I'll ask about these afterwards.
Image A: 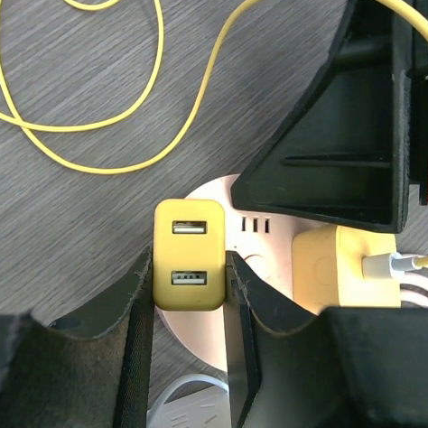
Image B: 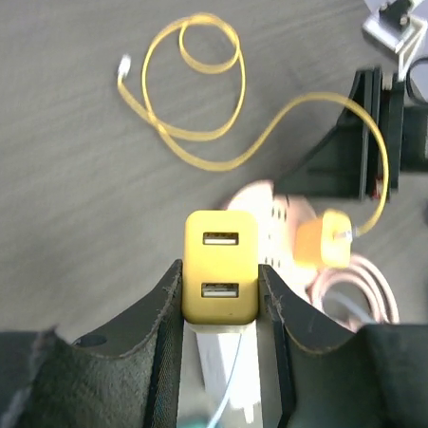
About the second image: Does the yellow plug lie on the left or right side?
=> right
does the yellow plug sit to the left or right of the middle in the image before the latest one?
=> right
